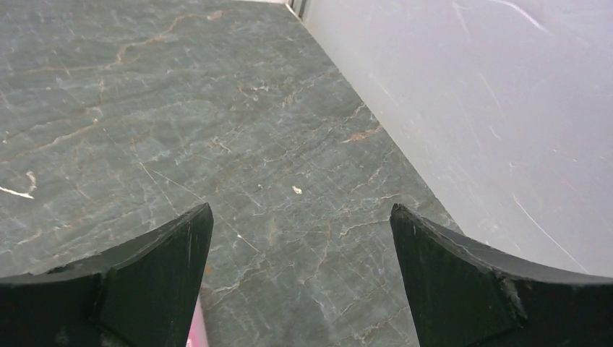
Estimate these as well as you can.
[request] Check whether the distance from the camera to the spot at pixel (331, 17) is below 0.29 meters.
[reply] No
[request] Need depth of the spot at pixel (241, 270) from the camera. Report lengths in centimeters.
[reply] Its depth is about 22.9 centimeters.
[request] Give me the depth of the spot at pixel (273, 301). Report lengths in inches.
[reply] 8.7 inches.
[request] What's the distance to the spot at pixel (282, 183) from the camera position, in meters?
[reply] It's 0.290 meters away.
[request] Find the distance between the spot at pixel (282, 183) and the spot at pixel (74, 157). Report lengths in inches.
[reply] approx 6.7 inches
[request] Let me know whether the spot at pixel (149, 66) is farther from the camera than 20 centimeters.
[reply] Yes
